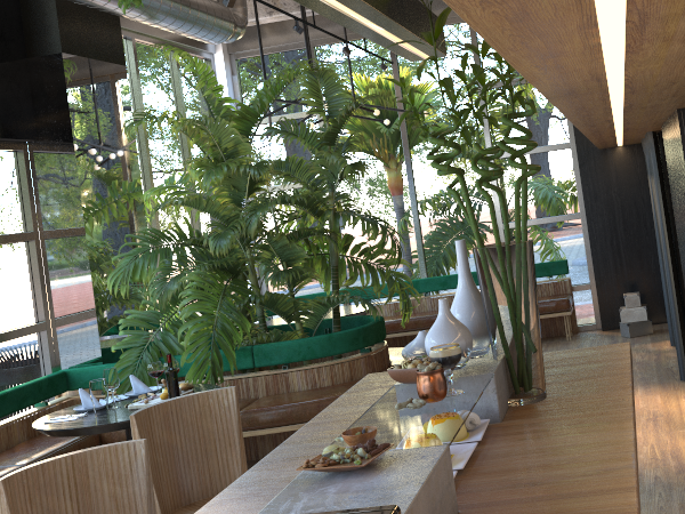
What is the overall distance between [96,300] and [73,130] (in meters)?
1.33

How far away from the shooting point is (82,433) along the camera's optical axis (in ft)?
20.1

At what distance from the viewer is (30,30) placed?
825 centimetres

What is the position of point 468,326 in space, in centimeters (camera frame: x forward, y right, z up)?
(336, 42, -23)

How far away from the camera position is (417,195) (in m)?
11.8

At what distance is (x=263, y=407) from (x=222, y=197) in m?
1.92

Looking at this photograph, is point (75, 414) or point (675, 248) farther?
point (675, 248)

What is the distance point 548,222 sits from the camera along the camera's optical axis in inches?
449

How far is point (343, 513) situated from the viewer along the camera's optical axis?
186cm

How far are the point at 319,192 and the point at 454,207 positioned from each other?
12.0 feet

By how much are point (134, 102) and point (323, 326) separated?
10.2 ft

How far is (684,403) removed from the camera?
724 centimetres

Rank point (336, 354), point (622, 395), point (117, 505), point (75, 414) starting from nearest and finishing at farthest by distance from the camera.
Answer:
1. point (622, 395)
2. point (117, 505)
3. point (75, 414)
4. point (336, 354)

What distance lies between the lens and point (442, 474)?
2.20 meters

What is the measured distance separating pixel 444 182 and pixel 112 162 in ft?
14.0

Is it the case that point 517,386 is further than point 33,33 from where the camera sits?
No

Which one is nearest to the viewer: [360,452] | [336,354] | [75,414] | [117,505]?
[360,452]

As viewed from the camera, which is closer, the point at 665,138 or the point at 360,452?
the point at 360,452

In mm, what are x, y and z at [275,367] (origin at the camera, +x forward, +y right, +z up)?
(8641, -528, -895)

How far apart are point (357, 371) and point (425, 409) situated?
17.0 feet

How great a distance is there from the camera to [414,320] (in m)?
11.3

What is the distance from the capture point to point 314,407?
731cm

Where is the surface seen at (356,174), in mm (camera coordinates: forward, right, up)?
(7794, 109, 633)
